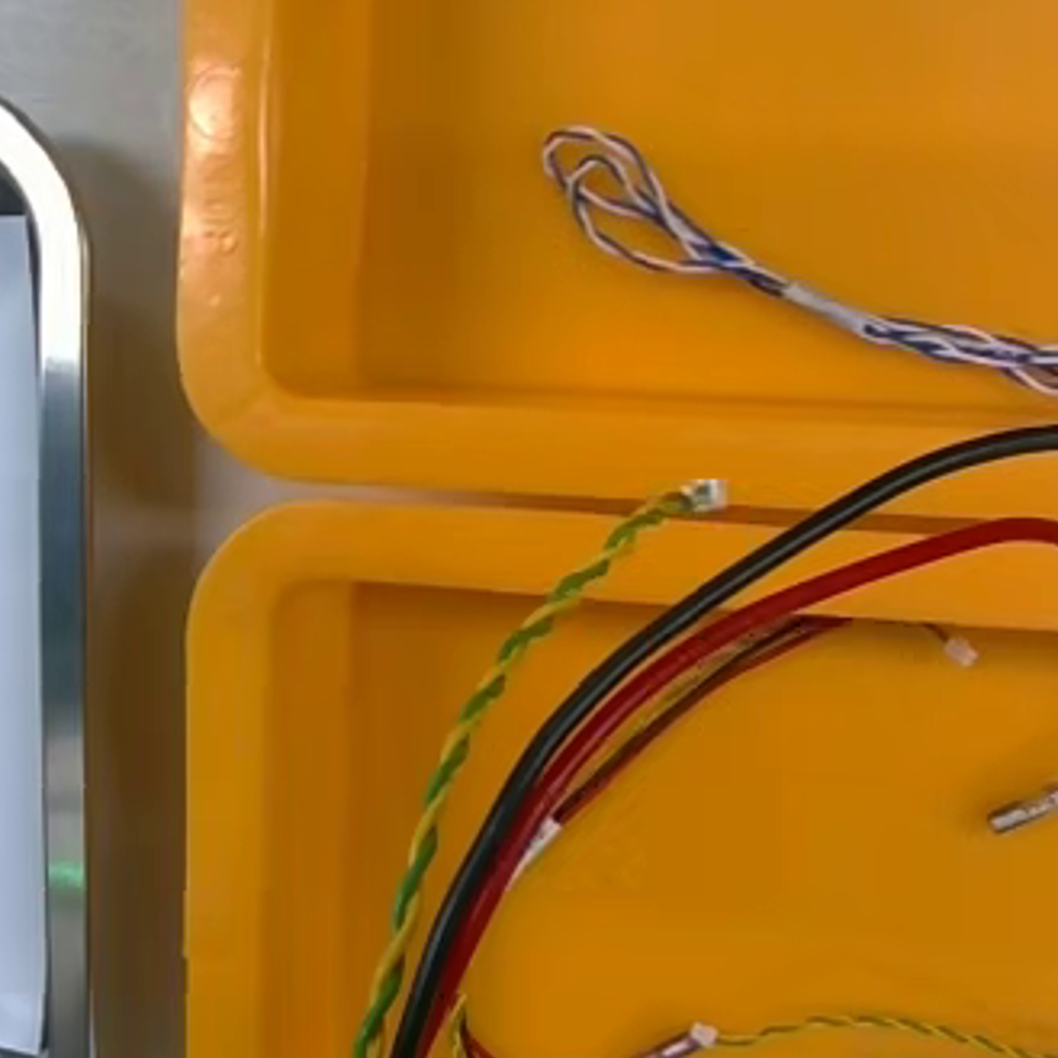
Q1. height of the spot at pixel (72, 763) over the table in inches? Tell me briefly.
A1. It's 1.3 inches up.

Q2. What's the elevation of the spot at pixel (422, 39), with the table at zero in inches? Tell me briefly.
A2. Its height is 0.0 inches.

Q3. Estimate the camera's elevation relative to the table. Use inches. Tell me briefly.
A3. The camera is at 11.7 inches.

